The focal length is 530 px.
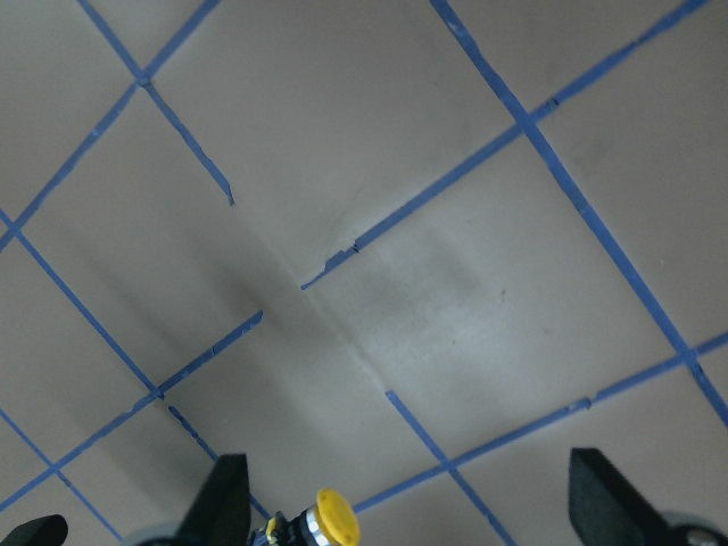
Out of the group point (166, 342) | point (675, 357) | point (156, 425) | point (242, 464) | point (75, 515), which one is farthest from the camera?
point (75, 515)

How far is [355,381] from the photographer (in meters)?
0.539

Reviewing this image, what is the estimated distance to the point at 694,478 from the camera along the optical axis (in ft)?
1.581

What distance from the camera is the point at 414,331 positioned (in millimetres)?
502

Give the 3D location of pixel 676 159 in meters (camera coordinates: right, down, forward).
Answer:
(0.233, -0.085, 0.396)

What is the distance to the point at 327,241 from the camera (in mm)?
493

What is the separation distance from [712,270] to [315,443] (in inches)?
16.26

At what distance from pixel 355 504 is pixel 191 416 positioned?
0.699 ft

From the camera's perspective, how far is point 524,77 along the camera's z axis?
40.3 cm

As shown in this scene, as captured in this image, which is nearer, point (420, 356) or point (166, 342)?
point (420, 356)

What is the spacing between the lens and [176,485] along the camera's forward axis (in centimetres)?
66.1

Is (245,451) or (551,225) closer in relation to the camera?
(551,225)

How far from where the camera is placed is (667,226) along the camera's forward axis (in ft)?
1.357

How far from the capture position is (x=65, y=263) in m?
0.582

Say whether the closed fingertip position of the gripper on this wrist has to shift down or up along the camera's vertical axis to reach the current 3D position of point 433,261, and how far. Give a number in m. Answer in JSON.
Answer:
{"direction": "up", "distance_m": 0.068}

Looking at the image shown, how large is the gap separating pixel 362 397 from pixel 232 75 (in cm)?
33.1

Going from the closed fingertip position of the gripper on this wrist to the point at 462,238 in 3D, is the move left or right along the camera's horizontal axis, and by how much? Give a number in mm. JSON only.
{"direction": "right", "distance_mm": 71}

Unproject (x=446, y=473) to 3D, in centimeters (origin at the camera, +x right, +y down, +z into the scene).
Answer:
(8.3, 20.8, 54.9)

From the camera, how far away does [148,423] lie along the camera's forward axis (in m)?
0.636

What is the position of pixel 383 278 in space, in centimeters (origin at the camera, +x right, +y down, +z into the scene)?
(1.6, 0.5, 49.1)

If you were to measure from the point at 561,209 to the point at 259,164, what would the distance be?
0.871ft

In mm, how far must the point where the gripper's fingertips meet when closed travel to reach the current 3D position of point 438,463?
417

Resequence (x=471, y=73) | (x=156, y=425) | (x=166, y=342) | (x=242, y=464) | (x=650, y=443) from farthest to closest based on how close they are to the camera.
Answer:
(x=156, y=425) → (x=166, y=342) → (x=650, y=443) → (x=471, y=73) → (x=242, y=464)

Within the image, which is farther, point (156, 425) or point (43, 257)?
point (156, 425)

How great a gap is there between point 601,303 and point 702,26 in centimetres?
21.6

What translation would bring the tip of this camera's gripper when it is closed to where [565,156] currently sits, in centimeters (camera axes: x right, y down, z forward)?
(14.5, -14.9, 25.5)

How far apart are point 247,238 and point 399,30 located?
23.3cm
